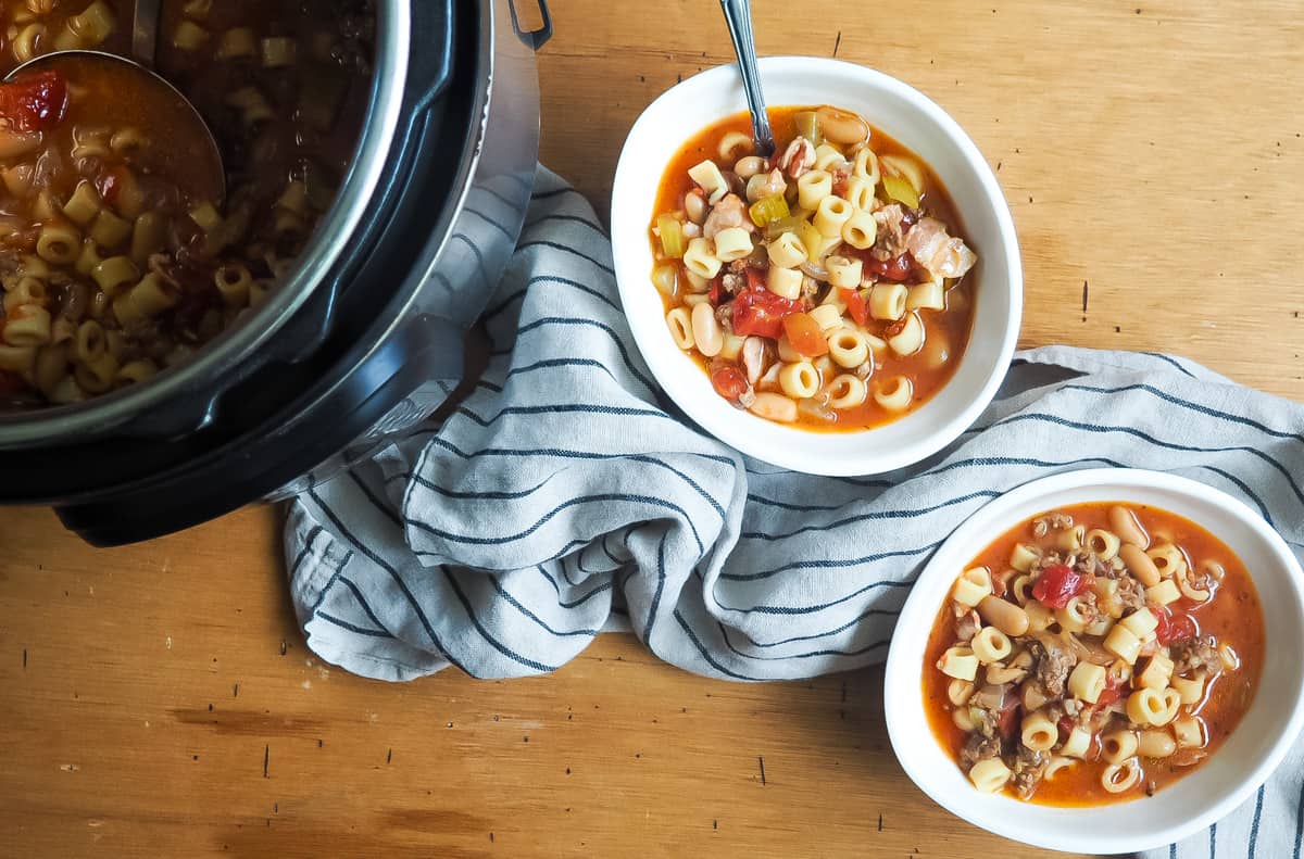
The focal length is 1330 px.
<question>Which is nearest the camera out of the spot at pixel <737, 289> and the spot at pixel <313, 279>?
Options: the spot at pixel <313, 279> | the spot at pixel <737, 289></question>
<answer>the spot at pixel <313, 279></answer>
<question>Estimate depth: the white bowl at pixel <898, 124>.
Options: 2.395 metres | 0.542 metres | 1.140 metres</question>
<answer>0.542 metres</answer>
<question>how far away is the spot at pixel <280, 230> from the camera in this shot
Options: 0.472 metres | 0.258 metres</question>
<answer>0.472 metres</answer>
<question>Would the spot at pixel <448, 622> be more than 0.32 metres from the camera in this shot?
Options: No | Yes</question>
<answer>Yes</answer>
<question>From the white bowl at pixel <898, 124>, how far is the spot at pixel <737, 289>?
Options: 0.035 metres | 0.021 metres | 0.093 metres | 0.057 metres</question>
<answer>0.093 metres</answer>
